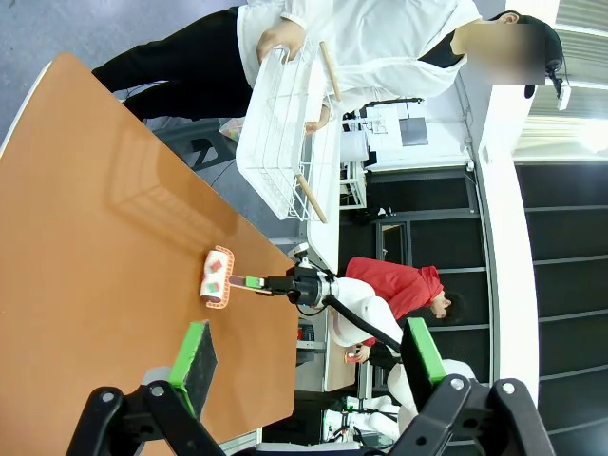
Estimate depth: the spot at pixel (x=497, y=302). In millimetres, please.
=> 3482 millimetres
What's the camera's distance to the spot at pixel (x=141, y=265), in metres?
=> 0.535 metres
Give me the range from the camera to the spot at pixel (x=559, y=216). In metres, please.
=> 3.501 metres
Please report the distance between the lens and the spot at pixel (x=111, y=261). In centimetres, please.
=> 47.1 centimetres
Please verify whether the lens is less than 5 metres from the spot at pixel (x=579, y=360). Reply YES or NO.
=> YES
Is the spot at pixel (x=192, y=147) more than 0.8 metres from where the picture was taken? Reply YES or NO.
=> YES
